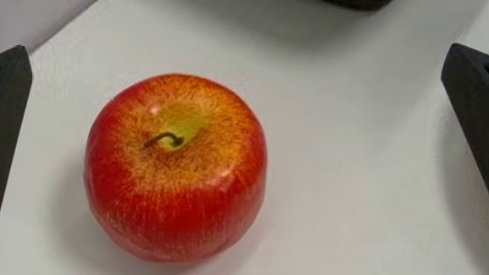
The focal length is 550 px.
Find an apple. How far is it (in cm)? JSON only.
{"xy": [175, 167], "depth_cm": 22.1}
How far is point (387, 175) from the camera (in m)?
0.284
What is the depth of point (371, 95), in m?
0.316
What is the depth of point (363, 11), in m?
0.357
